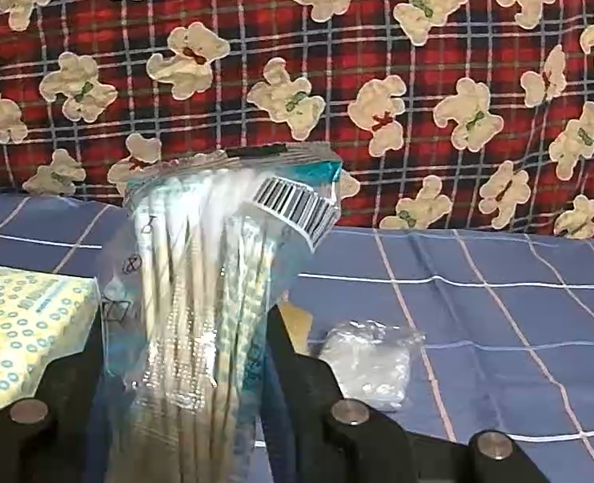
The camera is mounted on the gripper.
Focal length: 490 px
In this picture, how far from the camera is the blue checked tabletop near (579, 360) in centimeters? Answer: roughly 31.1 cm
In this picture, how far from the camera is point (118, 6) in centimeters? Answer: roughly 38.6 cm
In this picture, how far from the camera is point (492, 284) in centimeters? Answer: roughly 40.8 cm
In this picture, how far from the camera is point (427, 296) in centimeters? Answer: roughly 38.2 cm
In this picture, how far from the camera is point (68, 239) in centimeters? Answer: roughly 39.7 cm
In this picture, how far from the camera is point (79, 327) in centimeters? Answer: roughly 22.6 cm
Distance, point (492, 284) to the blue checked tabletop near (579, 360) in centimeters? Answer: roughly 11.5 cm
What's the distance from my viewpoint to point (218, 296) in centimeters? Answer: roughly 10.3 cm
